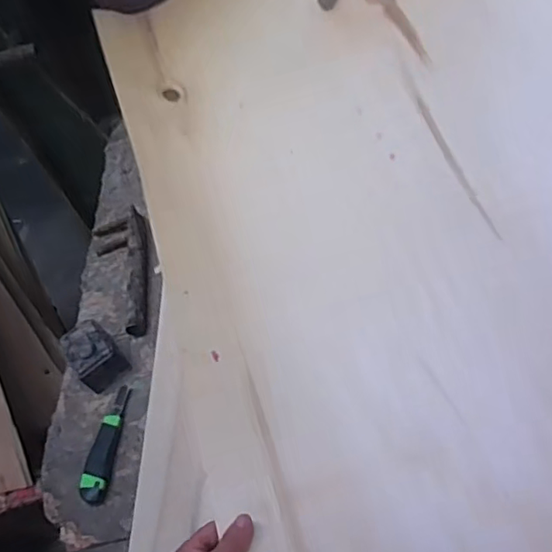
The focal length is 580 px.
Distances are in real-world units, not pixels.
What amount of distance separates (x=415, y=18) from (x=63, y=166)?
1.004 metres

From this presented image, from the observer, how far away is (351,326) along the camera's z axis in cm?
68.1

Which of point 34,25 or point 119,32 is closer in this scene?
point 119,32

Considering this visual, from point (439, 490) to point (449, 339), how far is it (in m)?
0.164

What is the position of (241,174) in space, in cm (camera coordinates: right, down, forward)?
(-4.5, -13.6, 85.3)

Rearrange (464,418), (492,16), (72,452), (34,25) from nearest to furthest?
(464,418) → (492,16) → (72,452) → (34,25)

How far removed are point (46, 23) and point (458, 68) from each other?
3.344 ft

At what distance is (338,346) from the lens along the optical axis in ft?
2.211

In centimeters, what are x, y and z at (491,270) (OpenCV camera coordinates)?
(23.6, -0.5, 62.8)

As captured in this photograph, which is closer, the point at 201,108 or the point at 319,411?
the point at 319,411

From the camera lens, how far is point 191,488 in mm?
677

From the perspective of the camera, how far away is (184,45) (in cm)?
112.0

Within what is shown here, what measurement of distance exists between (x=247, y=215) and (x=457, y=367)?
34.7cm

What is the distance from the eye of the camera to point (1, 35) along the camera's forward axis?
1362 millimetres

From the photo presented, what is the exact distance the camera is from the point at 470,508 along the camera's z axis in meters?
0.533

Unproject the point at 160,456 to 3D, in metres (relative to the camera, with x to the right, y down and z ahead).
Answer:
(-0.141, 0.223, 0.706)

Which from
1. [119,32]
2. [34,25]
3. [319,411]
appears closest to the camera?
[319,411]

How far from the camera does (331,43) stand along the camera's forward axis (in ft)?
2.918

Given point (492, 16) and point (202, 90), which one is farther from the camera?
point (202, 90)

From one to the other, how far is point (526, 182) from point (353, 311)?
0.234 meters

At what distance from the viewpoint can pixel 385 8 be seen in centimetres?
83.5

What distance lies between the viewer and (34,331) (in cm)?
174.2

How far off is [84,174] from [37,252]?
126.0cm
